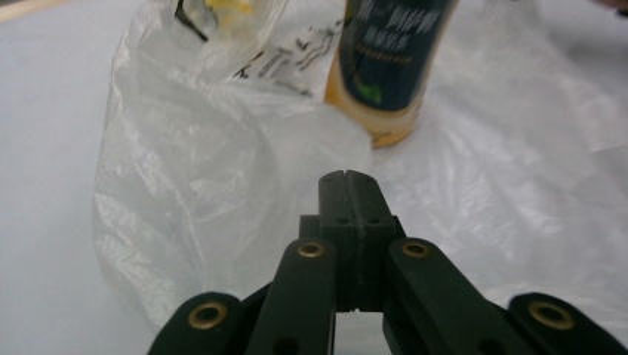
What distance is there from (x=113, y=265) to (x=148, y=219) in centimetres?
2.1

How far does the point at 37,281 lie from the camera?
0.145 m

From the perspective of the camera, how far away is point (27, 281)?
0.474 feet

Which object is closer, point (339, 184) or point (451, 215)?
point (339, 184)

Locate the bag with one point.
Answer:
[208, 170]

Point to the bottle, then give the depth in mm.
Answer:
[388, 67], 161 mm

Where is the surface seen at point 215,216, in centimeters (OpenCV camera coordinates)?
(-3.9, 1.5, 12.8)

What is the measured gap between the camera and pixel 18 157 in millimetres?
182

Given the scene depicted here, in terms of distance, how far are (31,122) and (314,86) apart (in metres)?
0.183

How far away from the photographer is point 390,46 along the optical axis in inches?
5.99

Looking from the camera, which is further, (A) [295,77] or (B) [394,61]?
(A) [295,77]

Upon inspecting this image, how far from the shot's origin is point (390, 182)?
0.199 meters

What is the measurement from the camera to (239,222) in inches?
5.11

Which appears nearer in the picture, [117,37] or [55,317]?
[55,317]

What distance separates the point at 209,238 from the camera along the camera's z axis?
123 mm

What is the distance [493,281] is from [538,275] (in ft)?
0.089

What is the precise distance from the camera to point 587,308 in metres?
0.163

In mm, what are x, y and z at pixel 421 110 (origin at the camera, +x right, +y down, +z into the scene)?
(80, -51, 241)

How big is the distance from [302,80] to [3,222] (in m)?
0.192
